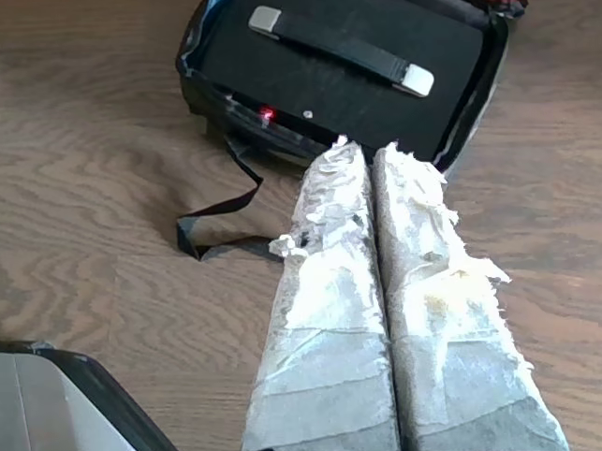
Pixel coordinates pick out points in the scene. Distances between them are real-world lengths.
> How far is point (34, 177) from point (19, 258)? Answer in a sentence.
A string stretched from point (34, 177) to point (19, 258) would measure 10.2 centimeters.
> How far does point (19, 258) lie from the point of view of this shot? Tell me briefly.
Point (19, 258) is at a depth of 72.9 centimeters.
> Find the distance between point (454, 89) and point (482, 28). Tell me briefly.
The distance separating point (454, 89) and point (482, 28) is roughly 7.5 centimeters.
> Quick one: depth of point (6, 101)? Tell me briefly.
The depth of point (6, 101) is 77.3 centimeters.
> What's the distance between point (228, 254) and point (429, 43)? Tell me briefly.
distance from point (228, 254) to point (429, 43) is roughly 32.6 centimeters
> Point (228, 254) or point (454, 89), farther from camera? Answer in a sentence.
From the camera's viewpoint, the farther of point (228, 254) and point (454, 89) is point (228, 254).
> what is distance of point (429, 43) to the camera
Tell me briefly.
By my estimate, point (429, 43) is 59.8 centimeters from the camera.
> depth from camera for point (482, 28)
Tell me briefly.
Point (482, 28) has a depth from the camera of 60.0 centimeters.
